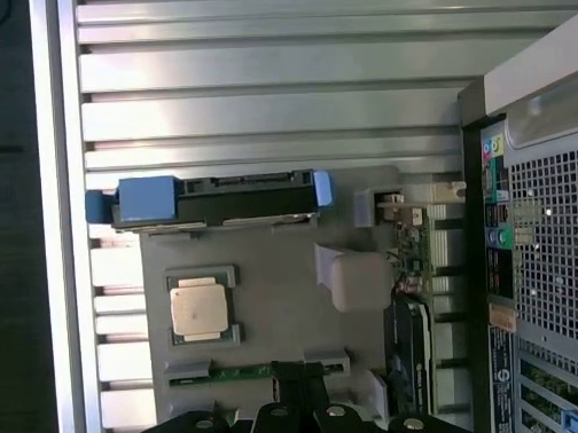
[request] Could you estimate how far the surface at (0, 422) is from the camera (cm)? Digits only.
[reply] 116.5
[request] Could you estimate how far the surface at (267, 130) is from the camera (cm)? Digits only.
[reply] 37.6
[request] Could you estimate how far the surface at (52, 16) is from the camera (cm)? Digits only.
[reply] 37.0
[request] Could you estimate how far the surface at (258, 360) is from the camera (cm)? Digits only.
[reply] 36.3
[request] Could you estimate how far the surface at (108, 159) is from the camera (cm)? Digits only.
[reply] 36.9
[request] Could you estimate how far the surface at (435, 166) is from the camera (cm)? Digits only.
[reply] 38.3
